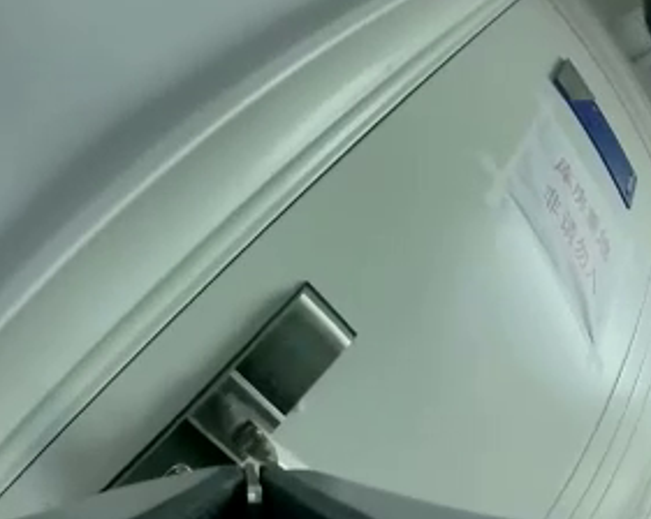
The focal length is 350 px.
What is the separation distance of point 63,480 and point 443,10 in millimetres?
690

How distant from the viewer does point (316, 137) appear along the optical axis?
335 millimetres

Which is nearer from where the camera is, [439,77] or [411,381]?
[411,381]

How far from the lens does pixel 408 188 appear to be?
1.248 feet

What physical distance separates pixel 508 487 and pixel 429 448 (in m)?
0.161

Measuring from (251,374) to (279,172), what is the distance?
7.08 inches

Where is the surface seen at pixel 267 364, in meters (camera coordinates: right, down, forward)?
(-0.046, 0.088, 0.279)

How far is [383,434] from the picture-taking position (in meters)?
0.324

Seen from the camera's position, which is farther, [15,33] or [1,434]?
[15,33]

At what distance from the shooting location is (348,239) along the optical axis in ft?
1.117

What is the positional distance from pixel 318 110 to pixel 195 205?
154mm

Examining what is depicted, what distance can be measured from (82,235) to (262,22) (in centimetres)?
29.1

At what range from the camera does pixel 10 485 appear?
17.6 centimetres

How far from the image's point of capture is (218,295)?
11.07 inches

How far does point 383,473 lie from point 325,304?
0.601 ft

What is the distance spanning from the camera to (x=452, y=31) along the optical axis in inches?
17.96

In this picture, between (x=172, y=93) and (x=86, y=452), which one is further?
(x=172, y=93)

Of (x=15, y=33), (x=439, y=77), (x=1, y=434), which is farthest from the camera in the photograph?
(x=439, y=77)

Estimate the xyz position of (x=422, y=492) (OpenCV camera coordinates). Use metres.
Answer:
(0.115, 0.245, 0.334)

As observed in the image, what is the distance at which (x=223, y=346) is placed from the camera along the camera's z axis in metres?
0.275

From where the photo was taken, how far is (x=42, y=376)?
20.0 centimetres

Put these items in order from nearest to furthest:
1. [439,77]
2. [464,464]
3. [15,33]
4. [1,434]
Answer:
[1,434] → [15,33] → [464,464] → [439,77]

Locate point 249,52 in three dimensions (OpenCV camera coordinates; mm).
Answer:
(-68, -210, 325)
